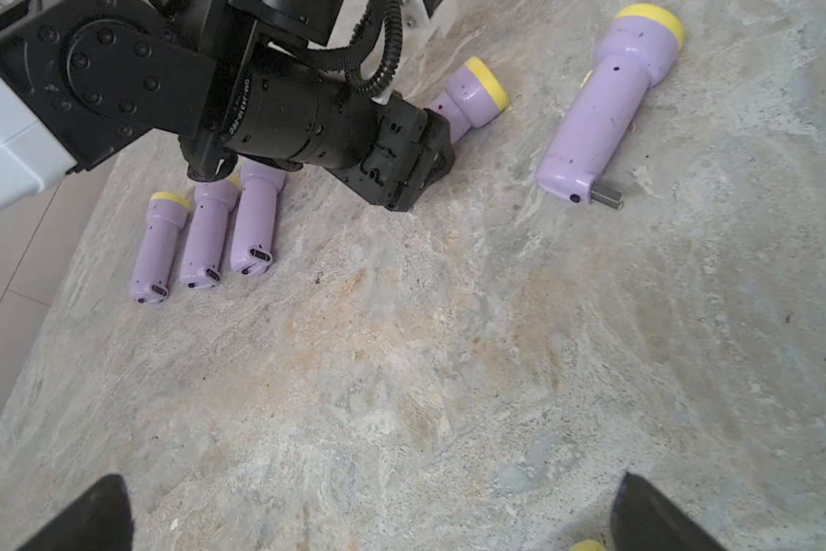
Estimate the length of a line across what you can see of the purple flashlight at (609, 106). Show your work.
True size ≈ 12.5 cm
Endpoints: (573, 202), (649, 5)
Size in pixels = √((649 - 573)² + (202 - 5)²) = 211 px
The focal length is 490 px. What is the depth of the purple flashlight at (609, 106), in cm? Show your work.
Depth = focal length · true size / size in pixels = 490 · 12.5 / 211 = 29.0 cm
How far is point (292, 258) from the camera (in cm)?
45.8
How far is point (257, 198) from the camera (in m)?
0.48
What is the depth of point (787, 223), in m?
0.25
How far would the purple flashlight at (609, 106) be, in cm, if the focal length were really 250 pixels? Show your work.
Depth = focal length · true size / size in pixels = 250 · 12.5 / 211 = 14.8 cm
